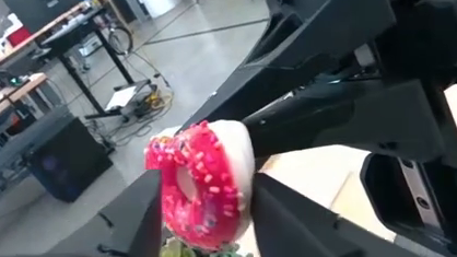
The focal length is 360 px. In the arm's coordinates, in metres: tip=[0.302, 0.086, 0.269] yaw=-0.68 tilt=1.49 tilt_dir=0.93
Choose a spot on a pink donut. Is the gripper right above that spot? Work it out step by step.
Pink donut: pixel (198, 185)
Where the gripper would land: (210, 186)
Offset right in the image ~ -0.002 m
Offset up in the image ~ -0.003 m
Image right, in the arm's axes = (cos(yaw), sin(yaw)) = (cos(-0.68), sin(-0.68)) = (0.778, -0.629)
Image up, in the arm's axes = (-sin(yaw), cos(yaw)) = (0.629, 0.778)
Move = offset right * image right + offset up * image up = -0.002 * (0.778, -0.629) + (-0.003) * (0.629, 0.778) = (-0.003, -0.001) m
Target = tip + move = (0.302, 0.086) + (-0.003, -0.001) = (0.299, 0.085) m
Distance to move = sqrt((-0.003)**2 + (-0.001)**2) = 0.003 m
Lined up (within 0.02 m)? 0.003 < 0.02, so yes
